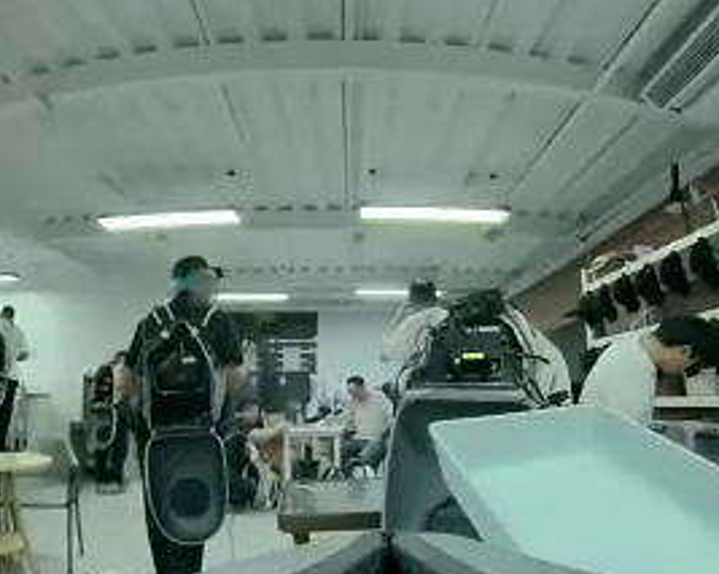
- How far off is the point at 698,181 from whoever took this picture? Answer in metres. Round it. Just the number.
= 2.64
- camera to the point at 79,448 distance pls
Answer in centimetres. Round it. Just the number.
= 432
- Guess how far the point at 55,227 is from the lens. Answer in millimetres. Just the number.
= 4142
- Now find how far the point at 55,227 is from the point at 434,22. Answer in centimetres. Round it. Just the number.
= 446
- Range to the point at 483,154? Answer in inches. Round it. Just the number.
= 134
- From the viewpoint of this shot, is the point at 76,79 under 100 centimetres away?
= no
